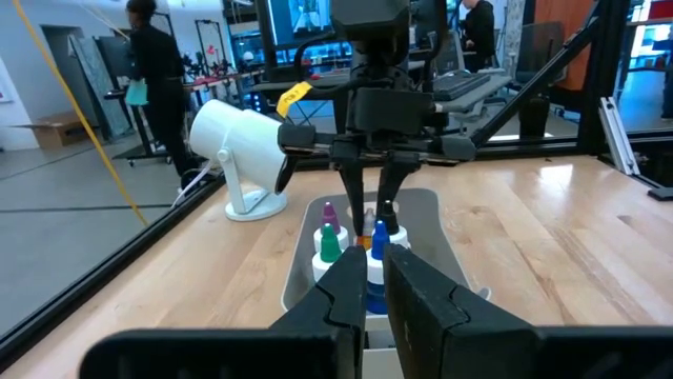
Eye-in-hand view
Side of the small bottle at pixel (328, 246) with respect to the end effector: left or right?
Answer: Left
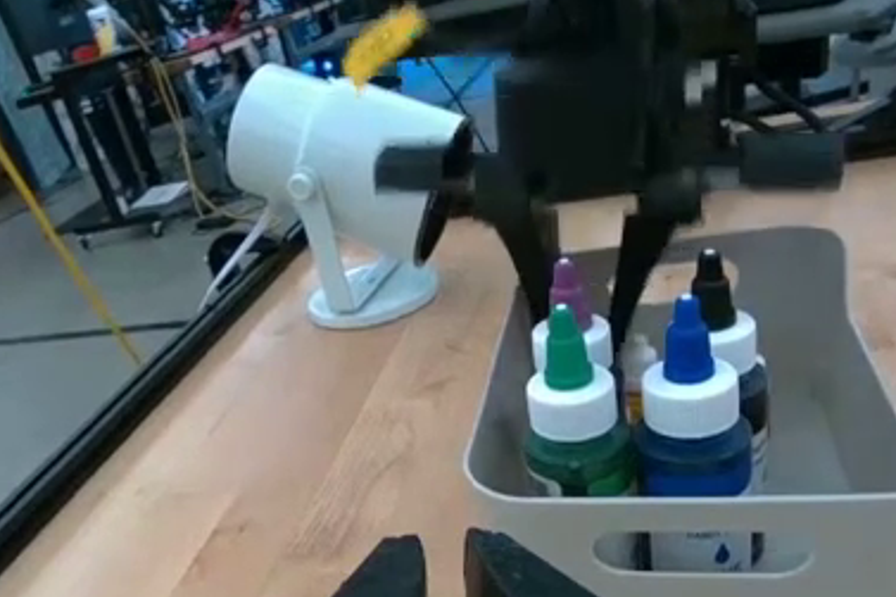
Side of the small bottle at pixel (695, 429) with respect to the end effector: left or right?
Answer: Right
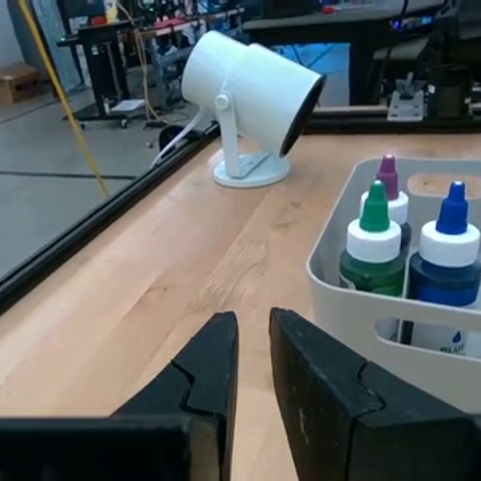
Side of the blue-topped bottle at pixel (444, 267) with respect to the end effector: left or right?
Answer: Right
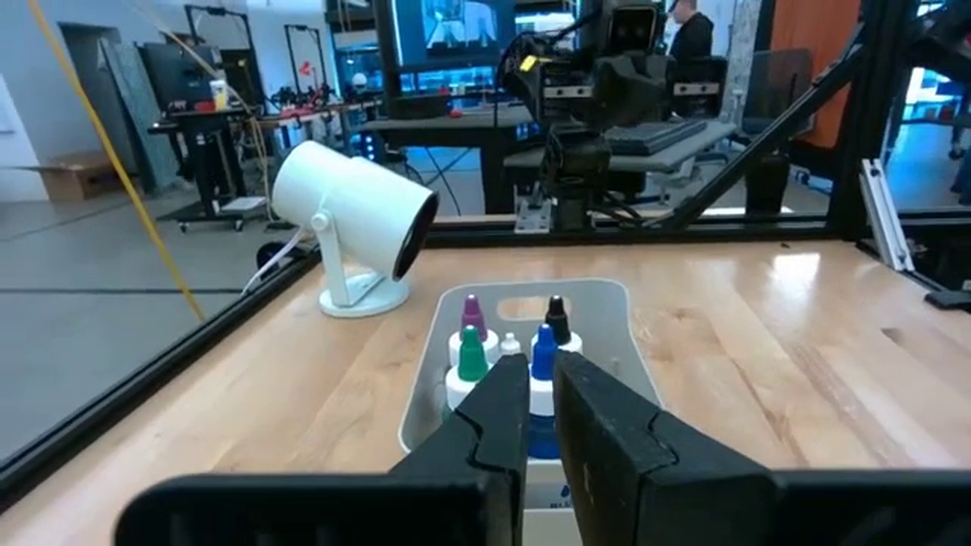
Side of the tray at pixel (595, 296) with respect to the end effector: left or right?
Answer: Right
